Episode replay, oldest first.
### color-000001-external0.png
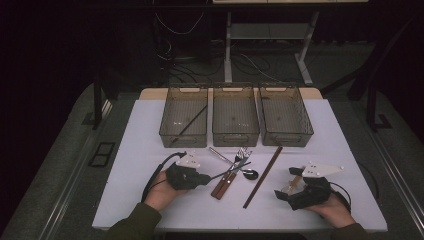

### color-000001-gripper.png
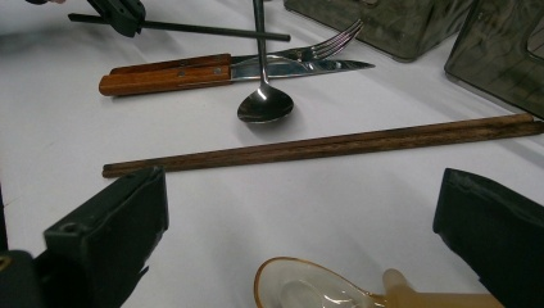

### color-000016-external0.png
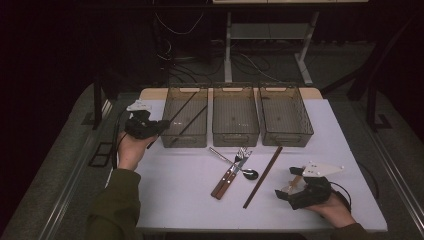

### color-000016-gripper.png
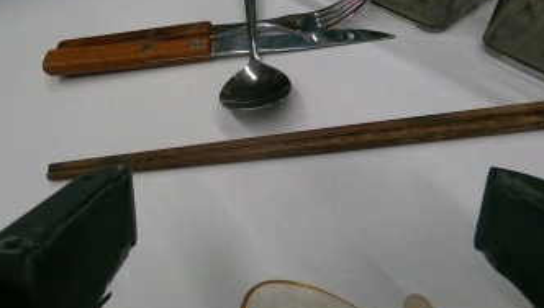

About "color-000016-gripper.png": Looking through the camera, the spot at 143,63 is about 8.1in away.
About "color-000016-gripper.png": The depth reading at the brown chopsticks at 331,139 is 6.3in.
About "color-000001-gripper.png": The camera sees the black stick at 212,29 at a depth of 9.5in.
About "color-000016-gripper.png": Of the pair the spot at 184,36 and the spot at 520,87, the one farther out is the spot at 184,36.
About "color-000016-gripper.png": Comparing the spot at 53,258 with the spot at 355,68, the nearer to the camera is the spot at 53,258.
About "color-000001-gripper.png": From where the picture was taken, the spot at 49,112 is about 8.4in away.
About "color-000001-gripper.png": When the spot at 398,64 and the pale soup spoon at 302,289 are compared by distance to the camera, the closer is the pale soup spoon at 302,289.
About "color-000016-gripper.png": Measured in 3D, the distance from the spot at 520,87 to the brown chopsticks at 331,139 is 3.9in.
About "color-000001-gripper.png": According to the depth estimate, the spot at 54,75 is 9.8in from the camera.
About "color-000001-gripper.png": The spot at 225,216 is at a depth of 5.6in.
